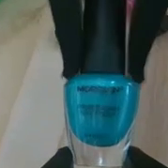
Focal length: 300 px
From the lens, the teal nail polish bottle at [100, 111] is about 0.104 m away.
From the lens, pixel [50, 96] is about 0.257 m away.
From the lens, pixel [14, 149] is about 0.229 m away.
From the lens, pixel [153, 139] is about 0.241 m away.
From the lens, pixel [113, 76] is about 0.106 m away.
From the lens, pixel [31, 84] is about 0.262 m away.
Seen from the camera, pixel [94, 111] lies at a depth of 0.104 m.
